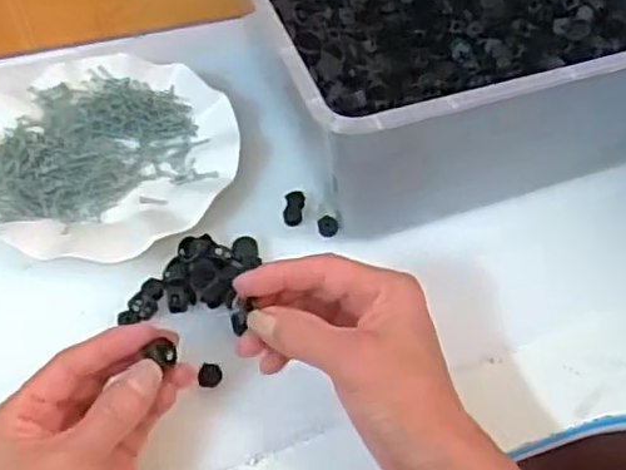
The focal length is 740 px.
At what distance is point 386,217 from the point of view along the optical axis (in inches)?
19.94

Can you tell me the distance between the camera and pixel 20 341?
18.87 inches

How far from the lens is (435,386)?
37.5 cm

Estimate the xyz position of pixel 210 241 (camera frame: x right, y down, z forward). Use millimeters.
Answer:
(-66, 4, 499)

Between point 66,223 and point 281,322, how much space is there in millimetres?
203

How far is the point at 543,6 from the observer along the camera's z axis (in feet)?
1.702

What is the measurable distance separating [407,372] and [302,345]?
54 millimetres

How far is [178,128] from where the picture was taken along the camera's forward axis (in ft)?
1.838

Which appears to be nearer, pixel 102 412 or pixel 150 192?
pixel 102 412

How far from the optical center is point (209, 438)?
0.440 metres

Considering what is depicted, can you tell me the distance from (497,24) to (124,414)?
0.377 m

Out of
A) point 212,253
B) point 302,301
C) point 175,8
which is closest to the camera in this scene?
point 302,301

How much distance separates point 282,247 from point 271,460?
13.9 cm

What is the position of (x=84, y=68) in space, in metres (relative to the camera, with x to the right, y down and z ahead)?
(-0.175, -0.129, 0.582)

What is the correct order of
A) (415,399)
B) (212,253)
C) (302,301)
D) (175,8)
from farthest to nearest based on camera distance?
(175,8) → (212,253) → (302,301) → (415,399)

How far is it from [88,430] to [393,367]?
148mm

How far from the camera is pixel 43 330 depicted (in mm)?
484

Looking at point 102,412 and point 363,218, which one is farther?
point 363,218

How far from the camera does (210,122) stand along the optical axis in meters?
0.556

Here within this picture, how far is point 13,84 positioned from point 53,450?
1.024 feet

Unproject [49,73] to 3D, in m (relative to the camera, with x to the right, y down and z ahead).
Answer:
(-0.200, -0.124, 0.577)

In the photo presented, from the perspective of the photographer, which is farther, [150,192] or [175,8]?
[175,8]

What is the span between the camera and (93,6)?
62.0 centimetres
